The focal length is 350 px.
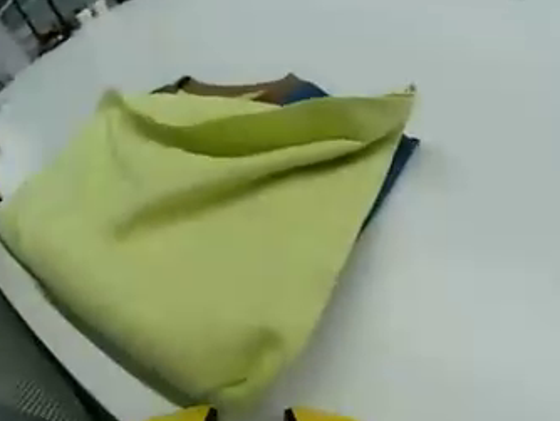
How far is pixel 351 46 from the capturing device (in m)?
0.301

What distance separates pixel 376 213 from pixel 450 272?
0.155 feet

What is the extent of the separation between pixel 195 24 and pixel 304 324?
54.5cm

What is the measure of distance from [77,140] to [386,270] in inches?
13.82

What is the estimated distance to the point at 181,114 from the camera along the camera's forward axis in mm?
277

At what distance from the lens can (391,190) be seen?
0.176 meters

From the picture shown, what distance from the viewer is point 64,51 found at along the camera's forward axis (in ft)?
3.310

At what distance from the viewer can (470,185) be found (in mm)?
164

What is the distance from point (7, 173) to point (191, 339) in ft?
1.464

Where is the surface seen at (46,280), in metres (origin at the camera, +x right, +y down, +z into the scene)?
(-0.164, 0.045, 0.207)

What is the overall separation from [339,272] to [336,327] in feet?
0.082

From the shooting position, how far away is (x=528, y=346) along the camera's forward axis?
106mm

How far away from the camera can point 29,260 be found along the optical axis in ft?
0.751

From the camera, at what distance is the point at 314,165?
196mm

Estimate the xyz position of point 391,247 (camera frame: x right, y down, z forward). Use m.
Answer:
(0.051, 0.016, 0.155)

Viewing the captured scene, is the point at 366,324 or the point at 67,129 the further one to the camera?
the point at 67,129

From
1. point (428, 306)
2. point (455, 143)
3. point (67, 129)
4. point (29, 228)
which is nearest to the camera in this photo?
point (428, 306)

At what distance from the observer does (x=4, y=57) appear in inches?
172.88

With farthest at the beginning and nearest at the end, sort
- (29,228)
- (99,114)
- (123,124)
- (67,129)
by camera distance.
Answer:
(67,129) → (99,114) → (123,124) → (29,228)

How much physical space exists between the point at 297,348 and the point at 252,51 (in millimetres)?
320

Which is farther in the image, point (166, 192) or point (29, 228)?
point (29, 228)

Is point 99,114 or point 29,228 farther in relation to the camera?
point 99,114

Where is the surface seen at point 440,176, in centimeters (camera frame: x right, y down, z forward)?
(8.4, -1.9, 17.3)
